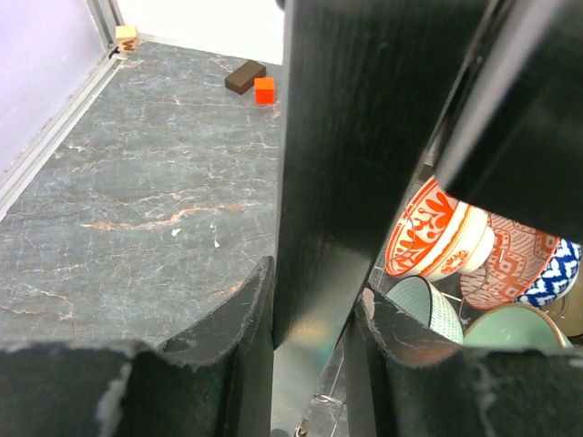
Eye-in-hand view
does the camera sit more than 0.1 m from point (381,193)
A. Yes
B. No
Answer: B
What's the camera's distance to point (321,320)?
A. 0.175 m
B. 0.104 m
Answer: B
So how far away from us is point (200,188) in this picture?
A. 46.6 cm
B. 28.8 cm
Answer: A
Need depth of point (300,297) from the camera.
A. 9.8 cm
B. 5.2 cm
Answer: A
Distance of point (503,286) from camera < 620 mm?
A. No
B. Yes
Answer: B
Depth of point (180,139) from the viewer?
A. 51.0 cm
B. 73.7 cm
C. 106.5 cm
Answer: A
